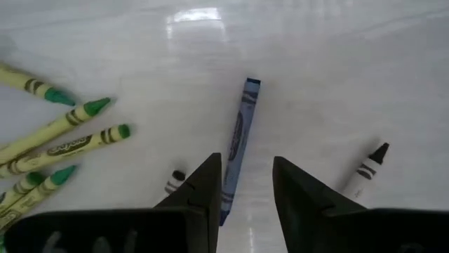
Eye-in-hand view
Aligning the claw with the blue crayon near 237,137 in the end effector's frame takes 0.4 cm left and 0.6 cm up.
